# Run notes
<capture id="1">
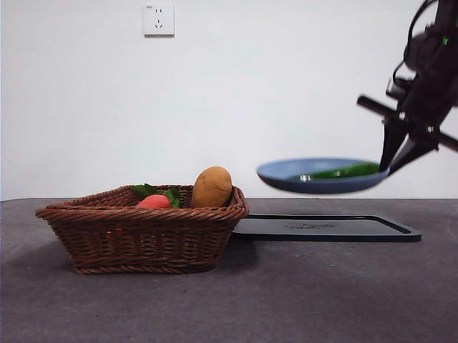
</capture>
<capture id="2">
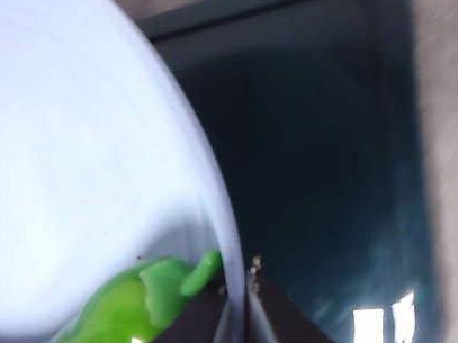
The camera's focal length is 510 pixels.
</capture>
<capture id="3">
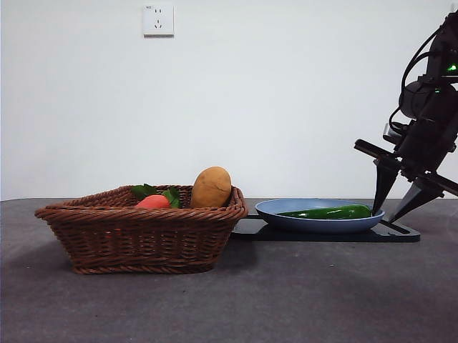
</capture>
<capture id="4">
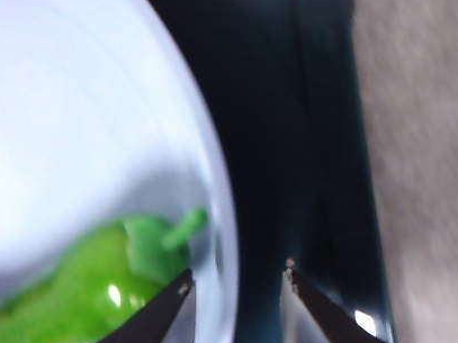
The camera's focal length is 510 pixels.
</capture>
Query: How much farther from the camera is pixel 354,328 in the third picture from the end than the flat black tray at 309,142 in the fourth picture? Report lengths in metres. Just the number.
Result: 0.067
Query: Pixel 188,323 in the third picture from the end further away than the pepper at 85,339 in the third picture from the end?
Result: No
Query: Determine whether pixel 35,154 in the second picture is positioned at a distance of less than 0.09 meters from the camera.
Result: No
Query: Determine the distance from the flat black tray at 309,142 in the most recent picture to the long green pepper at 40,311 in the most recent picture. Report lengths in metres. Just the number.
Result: 0.088
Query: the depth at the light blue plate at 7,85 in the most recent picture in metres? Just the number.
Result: 0.171
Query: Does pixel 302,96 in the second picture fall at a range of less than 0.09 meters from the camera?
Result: No
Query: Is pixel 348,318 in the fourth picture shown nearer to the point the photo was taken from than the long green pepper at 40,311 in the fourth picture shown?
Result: Yes
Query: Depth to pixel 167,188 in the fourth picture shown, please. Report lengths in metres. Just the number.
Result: 0.144
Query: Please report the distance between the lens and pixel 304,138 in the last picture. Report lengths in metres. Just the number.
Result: 0.135
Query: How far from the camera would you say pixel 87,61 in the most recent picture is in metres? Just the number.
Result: 0.151
